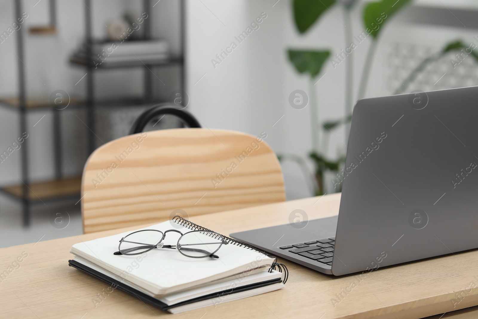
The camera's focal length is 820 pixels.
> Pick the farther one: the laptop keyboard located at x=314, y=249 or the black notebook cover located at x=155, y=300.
laptop keyboard
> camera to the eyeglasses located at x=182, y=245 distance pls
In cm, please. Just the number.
94.3
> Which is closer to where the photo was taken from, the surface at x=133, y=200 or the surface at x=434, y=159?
surface at x=434, y=159
